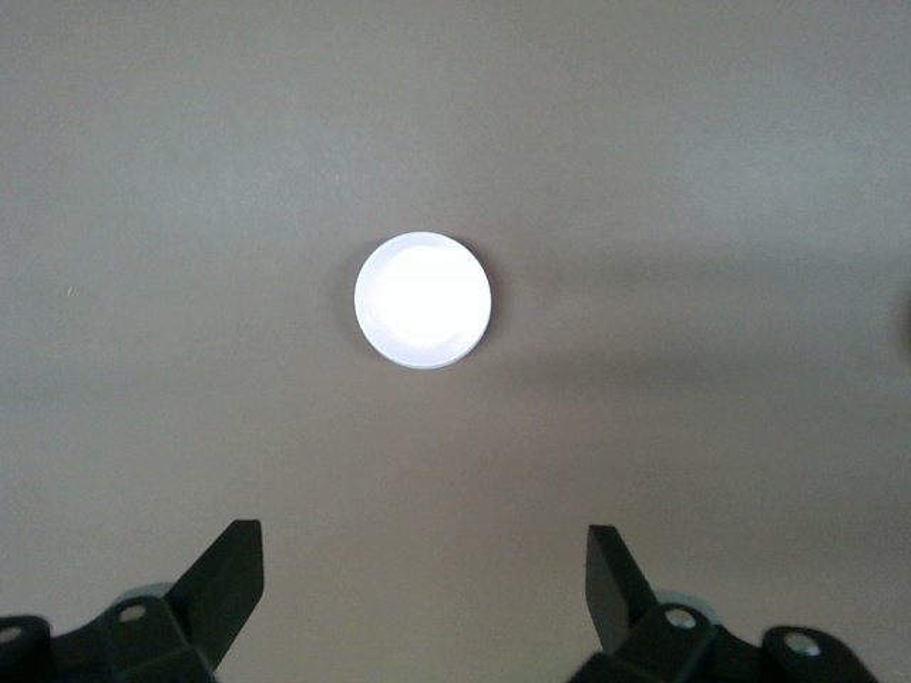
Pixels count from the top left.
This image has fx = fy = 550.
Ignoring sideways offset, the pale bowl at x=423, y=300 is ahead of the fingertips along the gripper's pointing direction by 362 millimeters.
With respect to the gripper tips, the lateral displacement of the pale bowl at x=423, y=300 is 25 millimeters to the left.
